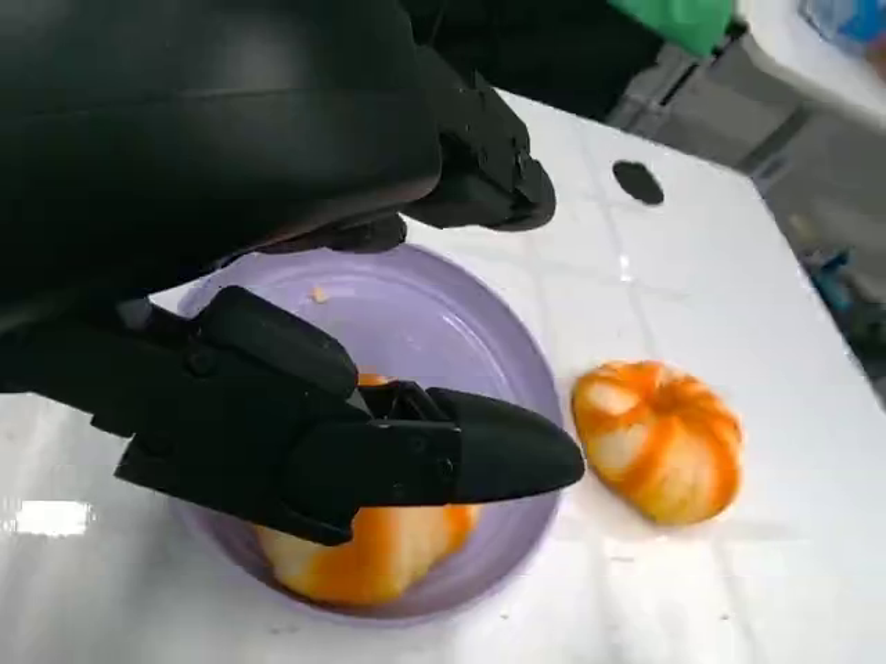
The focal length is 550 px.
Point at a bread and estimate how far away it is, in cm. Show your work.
Location: (368, 555)
Opposite edges: (267, 561), (450, 555)
Apparent span = sqrt((450 - 267)**2 + (561 - 555)**2) = 183 px
True span ~ 7.2 cm
Distance from the camera = focal length * true span / apparent span = 550 * 7.2 / 183 = 21.6 cm
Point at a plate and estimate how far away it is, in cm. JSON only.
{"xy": [445, 317], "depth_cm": 32.2}
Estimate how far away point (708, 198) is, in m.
0.546
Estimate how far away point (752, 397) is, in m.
0.403
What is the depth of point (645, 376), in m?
0.342
